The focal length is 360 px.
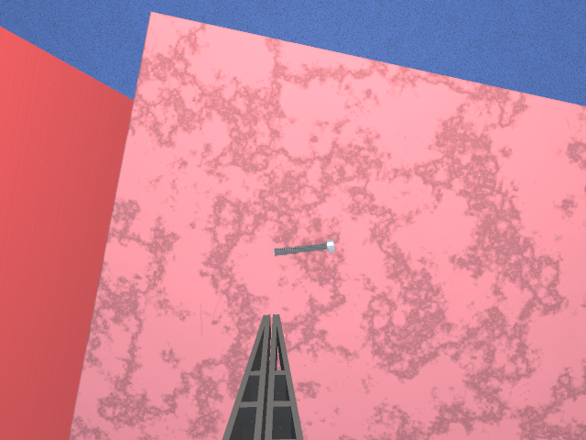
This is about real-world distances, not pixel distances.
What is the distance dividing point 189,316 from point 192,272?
0.142 ft

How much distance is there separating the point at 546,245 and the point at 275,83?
0.290m

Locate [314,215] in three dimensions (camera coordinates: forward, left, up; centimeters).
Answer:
(34.2, -2.0, 0.4)

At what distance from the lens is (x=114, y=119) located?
89.0 centimetres

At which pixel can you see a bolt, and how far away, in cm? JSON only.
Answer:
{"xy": [307, 248], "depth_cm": 33.6}

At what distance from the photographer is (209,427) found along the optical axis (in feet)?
1.178

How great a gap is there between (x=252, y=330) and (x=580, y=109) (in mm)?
362

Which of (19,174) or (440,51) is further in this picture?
(440,51)

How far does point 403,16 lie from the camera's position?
122.2 centimetres

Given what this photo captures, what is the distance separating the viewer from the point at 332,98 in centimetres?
33.5

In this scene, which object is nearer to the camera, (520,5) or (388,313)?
(388,313)

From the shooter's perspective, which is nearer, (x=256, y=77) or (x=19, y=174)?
(x=256, y=77)

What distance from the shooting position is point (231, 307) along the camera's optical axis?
35.1cm

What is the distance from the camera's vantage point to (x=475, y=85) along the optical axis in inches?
12.94

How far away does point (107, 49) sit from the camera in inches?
49.99

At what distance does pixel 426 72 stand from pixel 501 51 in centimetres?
114.0

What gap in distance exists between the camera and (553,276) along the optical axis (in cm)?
33.6

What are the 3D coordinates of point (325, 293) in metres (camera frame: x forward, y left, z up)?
(0.346, -0.031, -0.070)
